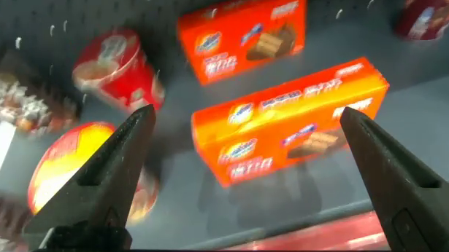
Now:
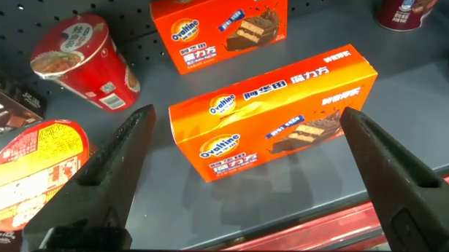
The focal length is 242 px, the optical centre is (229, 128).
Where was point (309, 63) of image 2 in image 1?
[323, 75]
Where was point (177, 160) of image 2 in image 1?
[198, 162]
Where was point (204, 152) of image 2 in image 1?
[223, 155]
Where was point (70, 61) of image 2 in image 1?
[107, 69]
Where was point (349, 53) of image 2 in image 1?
[362, 66]
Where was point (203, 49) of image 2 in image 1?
[225, 59]
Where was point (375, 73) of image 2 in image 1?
[387, 85]
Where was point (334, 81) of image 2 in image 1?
[346, 92]
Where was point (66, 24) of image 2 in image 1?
[104, 36]
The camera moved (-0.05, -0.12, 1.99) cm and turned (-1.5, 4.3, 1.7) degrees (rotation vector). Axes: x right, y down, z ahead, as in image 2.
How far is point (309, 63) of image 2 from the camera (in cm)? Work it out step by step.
Same point in image 1: (323, 75)
Lens distortion: small
Corrected for the turn = (323, 75) rotated by (1.5, -4.3, -1.7) degrees = (302, 67)
Disparity in x = 302 - 309 = -7 px, too small to triangulate
Depth ~ 20.8 cm
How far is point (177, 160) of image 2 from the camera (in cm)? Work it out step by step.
Same point in image 1: (198, 162)
Lens distortion: small
Corrected for the turn = (198, 162) rotated by (1.5, -4.3, -1.7) degrees = (180, 157)
Disparity in x = 180 - 177 = 3 px, too small to triangulate
Depth ~ 29.9 cm
